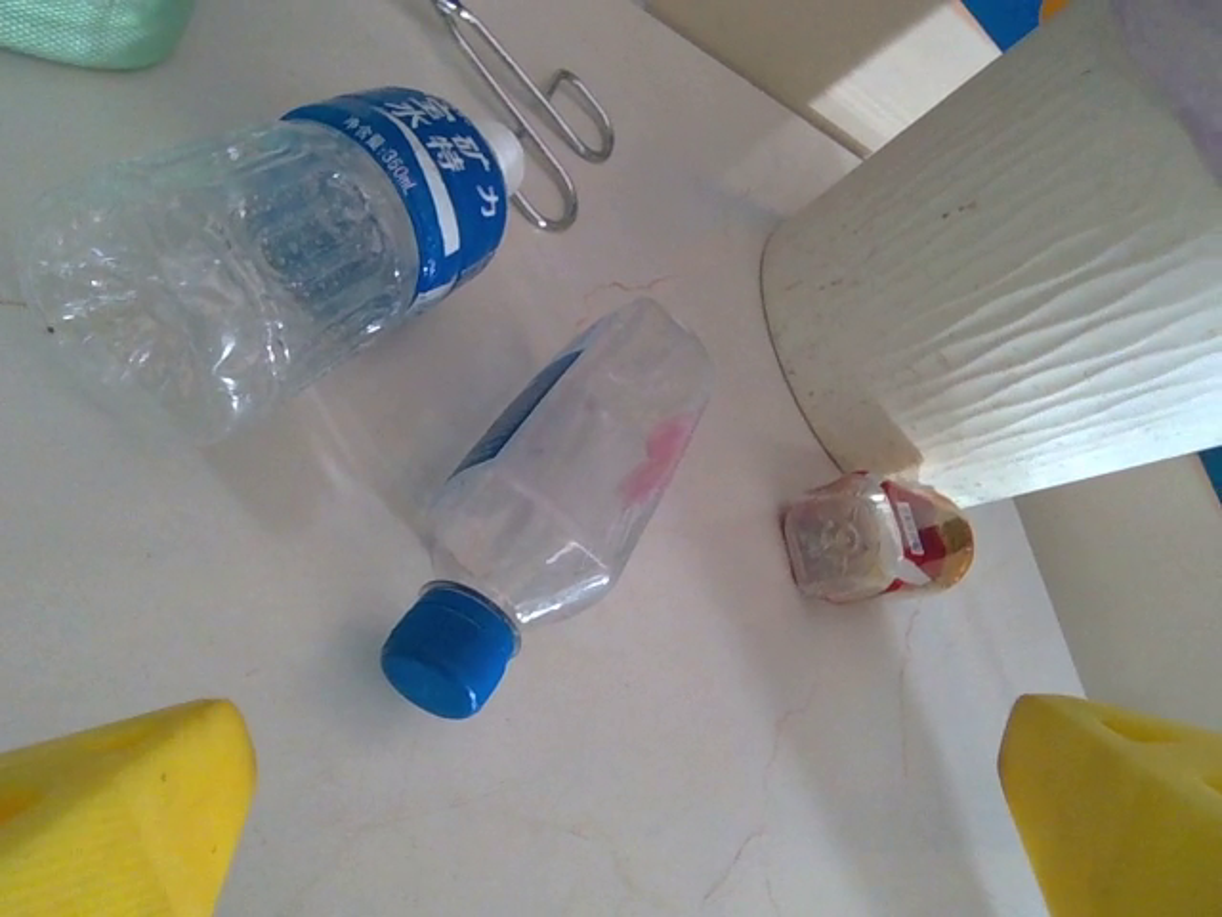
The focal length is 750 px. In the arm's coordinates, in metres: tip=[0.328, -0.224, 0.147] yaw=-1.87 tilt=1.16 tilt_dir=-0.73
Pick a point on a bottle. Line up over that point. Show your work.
Bottle: pixel (537, 520)
Spot straight below the gripper: (244, 816)
Gap right in the image ≈ 0.047 m
Gap up in the image ≈ 0.076 m
Image right, in the arm's axes = (cos(yaw), sin(yaw)) = (cos(-1.87), sin(-1.87)) = (-0.295, -0.956)
Image up, in the arm's axes = (-sin(yaw), cos(yaw)) = (0.956, -0.295)
Move = gap right × image right + gap up × image up = 0.047 × (-0.295, -0.956) + 0.076 × (0.956, -0.295) = (0.059, -0.067) m
New position = tip + move = (0.328, -0.224) + (0.059, -0.067) = (0.387, -0.291) m
Length of the move = √(0.059² + (-0.067)²) = 0.089 m
Lined up already (within 0.02 m)? 0.089 ≥ 0.02, so no
